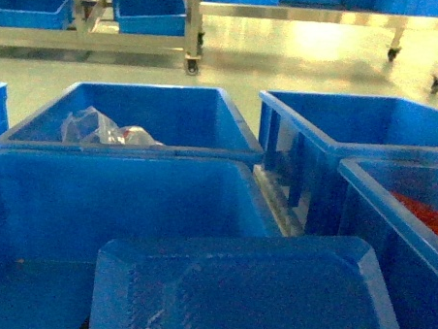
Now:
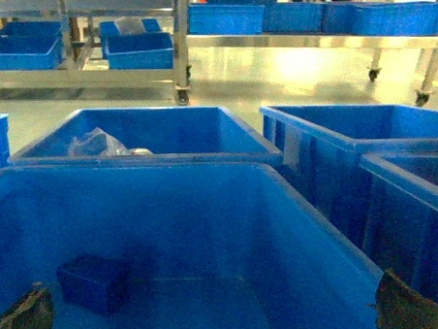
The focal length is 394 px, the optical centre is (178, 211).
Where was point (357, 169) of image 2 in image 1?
[336, 172]
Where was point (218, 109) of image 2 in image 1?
[217, 92]
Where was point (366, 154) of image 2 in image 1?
[346, 159]
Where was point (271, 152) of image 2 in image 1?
[252, 150]
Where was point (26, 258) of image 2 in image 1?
[10, 237]
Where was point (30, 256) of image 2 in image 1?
[14, 235]
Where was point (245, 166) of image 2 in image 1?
[223, 164]
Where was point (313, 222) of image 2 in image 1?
[267, 236]
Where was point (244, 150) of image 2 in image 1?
[233, 141]
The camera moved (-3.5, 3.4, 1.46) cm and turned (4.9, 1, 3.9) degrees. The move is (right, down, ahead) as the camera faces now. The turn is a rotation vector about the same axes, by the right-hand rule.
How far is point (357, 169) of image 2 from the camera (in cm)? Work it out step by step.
In image 1: (336, 172)
Lens distortion: small
With the camera's turn undone = (336, 172) rotated by (-4.9, -1, -3.9) degrees = (325, 196)
Shift in x = 325 - 357 = -32 px
Pixels from centre = 325 - 178 = 147 px
Depth = (focal length * move right - pixels from centre * move ahead) / shift = (394 * (-3.5) - 147 * 1.46) / (-32) = (-1379 - 214.62) / (-32) = -1593.62 / (-32) = 49.8 cm
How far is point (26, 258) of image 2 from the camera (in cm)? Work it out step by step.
In image 1: (10, 237)
Lens distortion: small
With the camera's turn undone = (10, 237) rotated by (-4.9, -1, -3.9) degrees = (3, 283)
Shift in y = 283 - 258 = 25 px
Pixels from centre = 283 - 211 = 72 px
Depth = (focal length * move down - pixels from centre * move ahead) / shift = (394 * 3.4 - 72 * 1.46) / 25 = (1339.6 - 105.12) / 25 = 1234.48 / 25 = 49.4 cm
